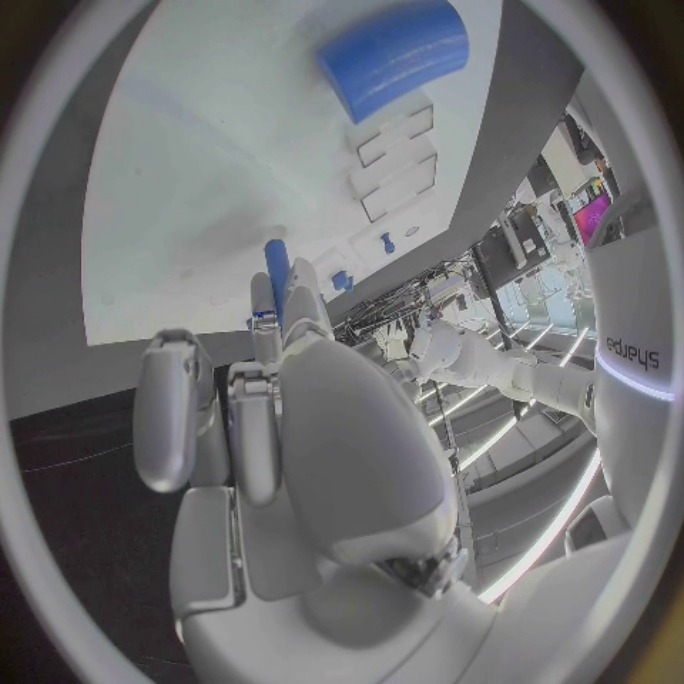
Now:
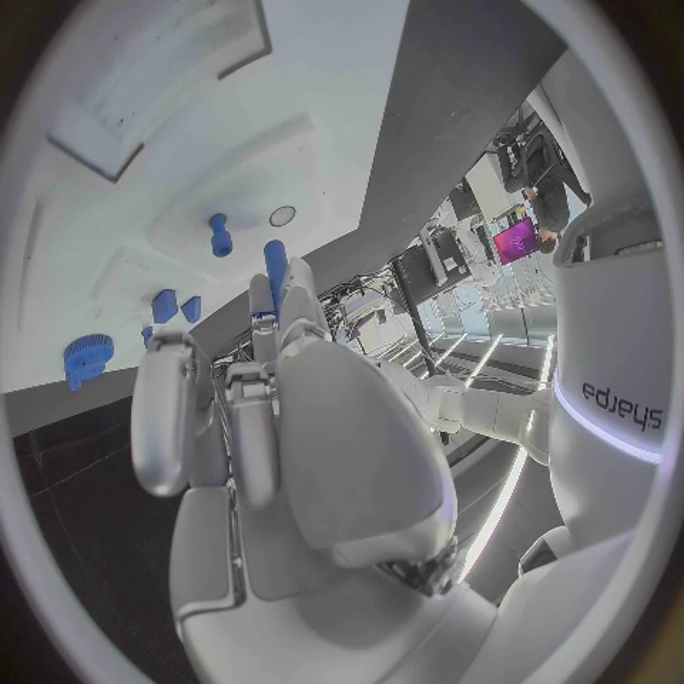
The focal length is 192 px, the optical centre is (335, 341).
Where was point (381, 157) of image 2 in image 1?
[463, 192]
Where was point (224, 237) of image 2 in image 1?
[391, 244]
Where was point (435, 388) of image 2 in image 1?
[509, 359]
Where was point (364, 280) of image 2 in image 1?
[447, 265]
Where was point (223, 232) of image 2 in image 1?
[389, 242]
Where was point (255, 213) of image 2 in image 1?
[399, 230]
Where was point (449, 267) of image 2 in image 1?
[529, 249]
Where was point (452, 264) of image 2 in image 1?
[531, 246]
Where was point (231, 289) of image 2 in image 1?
[367, 272]
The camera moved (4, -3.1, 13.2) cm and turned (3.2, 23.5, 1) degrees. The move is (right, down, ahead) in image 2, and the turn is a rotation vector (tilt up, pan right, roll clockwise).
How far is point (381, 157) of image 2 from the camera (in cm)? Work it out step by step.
Same point in image 1: (463, 192)
Lens distortion: too large to triangulate
Estimated depth ≈ 12.9 cm
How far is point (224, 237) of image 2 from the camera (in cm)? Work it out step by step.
Same point in image 1: (391, 244)
Lens distortion: too large to triangulate
Estimated depth ≈ 9.9 cm
